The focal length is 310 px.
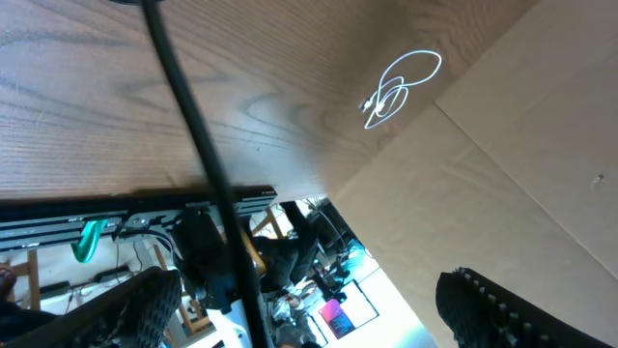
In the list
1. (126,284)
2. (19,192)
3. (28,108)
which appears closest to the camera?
(126,284)

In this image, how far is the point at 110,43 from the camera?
0.241 m

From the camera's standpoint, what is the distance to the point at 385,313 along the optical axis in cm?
255.1

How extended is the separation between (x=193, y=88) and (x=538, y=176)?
0.737m

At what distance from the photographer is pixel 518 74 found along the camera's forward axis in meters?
0.716

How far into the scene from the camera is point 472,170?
0.767 meters

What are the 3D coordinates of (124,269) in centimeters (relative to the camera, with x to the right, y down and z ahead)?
(-134.4, 68.0, 223.6)

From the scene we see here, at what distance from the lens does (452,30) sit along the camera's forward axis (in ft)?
1.835

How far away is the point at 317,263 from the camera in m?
2.370

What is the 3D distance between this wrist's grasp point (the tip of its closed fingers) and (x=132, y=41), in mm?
251

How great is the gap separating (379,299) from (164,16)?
8.831ft

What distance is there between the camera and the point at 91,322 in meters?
0.064

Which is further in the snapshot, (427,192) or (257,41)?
(427,192)

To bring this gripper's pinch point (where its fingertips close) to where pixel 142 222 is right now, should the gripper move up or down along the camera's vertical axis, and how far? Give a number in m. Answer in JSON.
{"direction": "down", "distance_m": 0.030}

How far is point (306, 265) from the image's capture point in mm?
1928

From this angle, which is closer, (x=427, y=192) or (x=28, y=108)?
(x=28, y=108)

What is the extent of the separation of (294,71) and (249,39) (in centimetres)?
8.9

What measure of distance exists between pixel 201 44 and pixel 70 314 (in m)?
0.272

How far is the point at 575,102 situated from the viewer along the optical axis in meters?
0.659

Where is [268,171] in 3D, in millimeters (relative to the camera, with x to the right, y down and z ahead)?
(-77, -5, 575)

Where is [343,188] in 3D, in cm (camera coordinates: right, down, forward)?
(9.7, 4.4, 95.6)

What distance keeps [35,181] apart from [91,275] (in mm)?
2216

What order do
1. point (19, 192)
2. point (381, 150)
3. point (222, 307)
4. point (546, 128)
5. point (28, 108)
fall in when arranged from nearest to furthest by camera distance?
point (28, 108) → point (19, 192) → point (222, 307) → point (546, 128) → point (381, 150)

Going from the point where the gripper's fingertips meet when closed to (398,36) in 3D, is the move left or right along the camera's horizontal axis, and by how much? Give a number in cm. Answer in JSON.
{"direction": "right", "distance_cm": 13.2}

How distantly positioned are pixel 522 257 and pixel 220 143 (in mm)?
708

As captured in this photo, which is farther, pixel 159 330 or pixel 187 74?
pixel 187 74

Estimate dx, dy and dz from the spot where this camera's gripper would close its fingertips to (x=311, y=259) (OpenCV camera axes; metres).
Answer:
(0.003, 0.497, 1.867)
